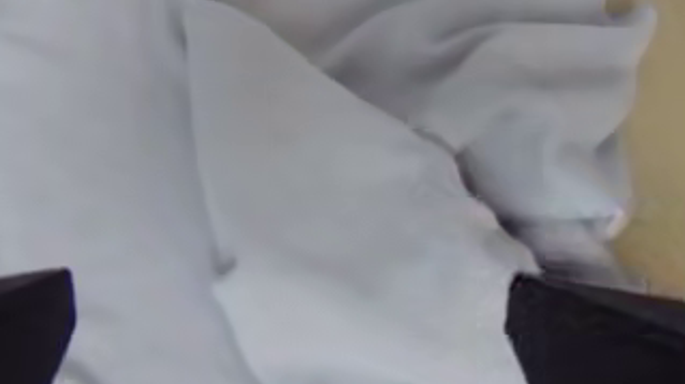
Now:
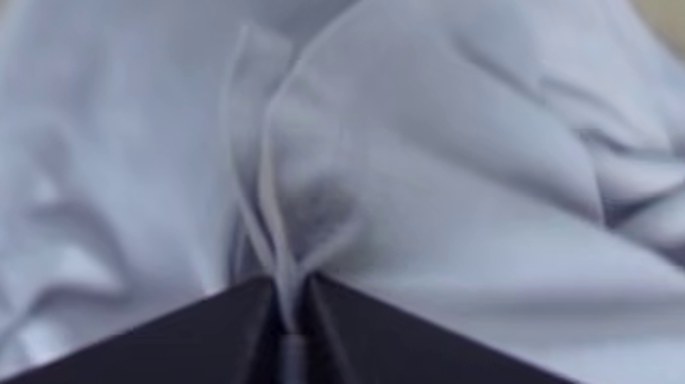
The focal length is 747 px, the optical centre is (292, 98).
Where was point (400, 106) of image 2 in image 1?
out of view
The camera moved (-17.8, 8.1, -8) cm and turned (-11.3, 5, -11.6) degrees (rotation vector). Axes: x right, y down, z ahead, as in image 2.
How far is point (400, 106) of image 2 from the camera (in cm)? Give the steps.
Same point in image 1: out of view, so can't triangulate
Depth ≈ 21.6 cm
